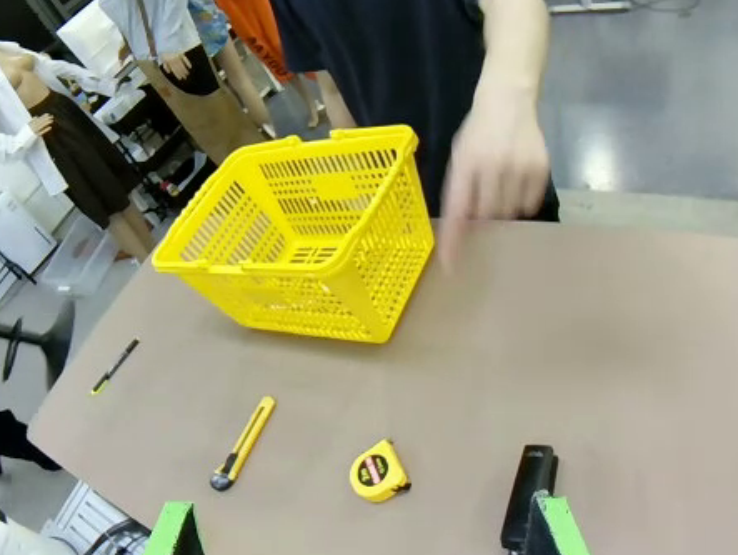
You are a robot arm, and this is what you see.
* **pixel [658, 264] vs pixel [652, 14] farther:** Pixel [652, 14].
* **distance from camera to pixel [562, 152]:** 2.36m.
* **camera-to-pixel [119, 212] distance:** 2.51m.
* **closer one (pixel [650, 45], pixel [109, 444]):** Pixel [109, 444].
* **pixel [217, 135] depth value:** 2.38m.
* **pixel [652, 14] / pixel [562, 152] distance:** 1.29m.
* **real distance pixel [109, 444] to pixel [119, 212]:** 1.83m.
